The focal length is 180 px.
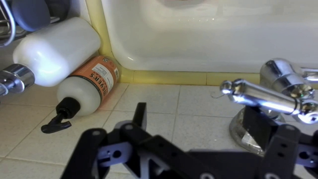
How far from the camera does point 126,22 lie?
15.41 inches

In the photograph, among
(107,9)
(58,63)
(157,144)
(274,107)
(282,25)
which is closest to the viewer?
(157,144)

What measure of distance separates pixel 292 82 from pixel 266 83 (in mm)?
27

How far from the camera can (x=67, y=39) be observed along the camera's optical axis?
26.8cm

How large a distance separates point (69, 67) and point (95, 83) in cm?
4.5

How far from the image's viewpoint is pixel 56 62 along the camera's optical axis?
9.62 inches

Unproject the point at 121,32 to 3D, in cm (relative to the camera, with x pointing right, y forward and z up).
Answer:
(-7.9, 37.7, 11.9)

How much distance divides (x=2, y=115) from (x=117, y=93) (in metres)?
0.200

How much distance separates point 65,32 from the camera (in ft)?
0.894

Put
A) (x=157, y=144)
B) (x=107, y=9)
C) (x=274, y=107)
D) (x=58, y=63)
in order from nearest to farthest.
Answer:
(x=157, y=144) < (x=274, y=107) < (x=58, y=63) < (x=107, y=9)

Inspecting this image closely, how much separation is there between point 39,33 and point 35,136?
0.151 meters

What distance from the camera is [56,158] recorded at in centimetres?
23.8

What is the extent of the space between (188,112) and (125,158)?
19.4cm

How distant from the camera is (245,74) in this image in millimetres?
356

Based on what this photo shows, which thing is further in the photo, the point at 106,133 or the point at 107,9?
the point at 107,9

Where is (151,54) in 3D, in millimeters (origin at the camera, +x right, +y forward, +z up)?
(-18, 395, 78)

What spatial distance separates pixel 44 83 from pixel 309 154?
290 millimetres

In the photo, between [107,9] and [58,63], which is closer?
[58,63]

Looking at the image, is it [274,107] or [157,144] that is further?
[274,107]

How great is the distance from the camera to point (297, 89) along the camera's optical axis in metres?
0.160

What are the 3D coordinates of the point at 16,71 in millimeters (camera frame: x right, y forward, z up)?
(-166, 211, 22)

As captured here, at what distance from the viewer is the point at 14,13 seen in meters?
0.195

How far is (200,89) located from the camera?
35.0 cm
